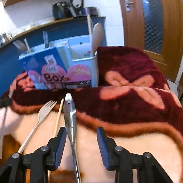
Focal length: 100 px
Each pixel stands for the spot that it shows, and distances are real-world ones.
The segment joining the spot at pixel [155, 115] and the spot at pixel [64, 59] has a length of 201 millimetres.
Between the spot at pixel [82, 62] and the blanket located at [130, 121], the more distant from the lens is the spot at pixel [82, 62].
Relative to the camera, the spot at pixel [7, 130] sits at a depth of 161 millimetres.
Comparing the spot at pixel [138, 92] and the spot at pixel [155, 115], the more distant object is the spot at pixel [138, 92].
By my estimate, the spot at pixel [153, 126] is 139 millimetres from the camera.
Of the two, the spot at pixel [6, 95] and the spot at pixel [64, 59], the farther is the spot at pixel [6, 95].
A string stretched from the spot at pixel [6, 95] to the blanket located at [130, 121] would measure 405 millimetres.
